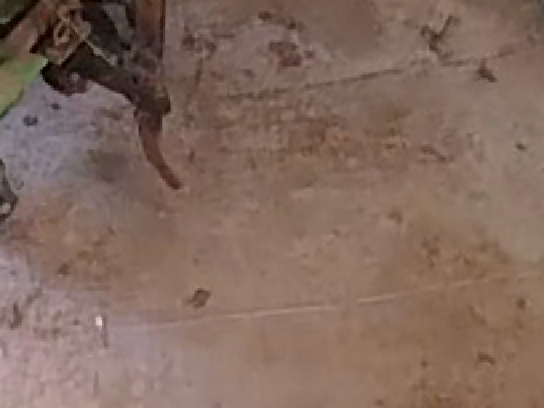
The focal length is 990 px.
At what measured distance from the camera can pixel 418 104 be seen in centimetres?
179.4

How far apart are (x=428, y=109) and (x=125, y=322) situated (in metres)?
0.655

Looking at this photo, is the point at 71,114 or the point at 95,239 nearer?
the point at 95,239

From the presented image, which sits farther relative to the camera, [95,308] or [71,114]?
[71,114]

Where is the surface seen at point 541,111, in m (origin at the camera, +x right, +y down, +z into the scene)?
(0.484, -0.167, 1.845)

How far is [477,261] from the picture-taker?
168.2 cm

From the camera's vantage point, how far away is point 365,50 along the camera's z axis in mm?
1891

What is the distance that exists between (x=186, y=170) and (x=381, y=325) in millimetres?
417

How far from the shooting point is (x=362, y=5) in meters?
1.955

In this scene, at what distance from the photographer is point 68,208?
1.631 m

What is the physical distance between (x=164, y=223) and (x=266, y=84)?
0.350 m

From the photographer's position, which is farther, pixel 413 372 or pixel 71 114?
pixel 71 114

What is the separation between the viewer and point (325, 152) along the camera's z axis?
176.4 centimetres

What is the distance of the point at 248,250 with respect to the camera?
1.647 metres

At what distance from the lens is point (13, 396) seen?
1.465 m

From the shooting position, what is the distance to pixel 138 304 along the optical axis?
1.560 m

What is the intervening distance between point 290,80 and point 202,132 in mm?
206

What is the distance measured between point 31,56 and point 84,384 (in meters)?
0.499

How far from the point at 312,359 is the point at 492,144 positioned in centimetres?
52.4

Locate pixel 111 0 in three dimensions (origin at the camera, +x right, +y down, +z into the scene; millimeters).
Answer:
(-257, -324, 1572)

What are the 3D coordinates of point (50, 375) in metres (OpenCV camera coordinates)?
(-0.337, 0.261, 1.487)
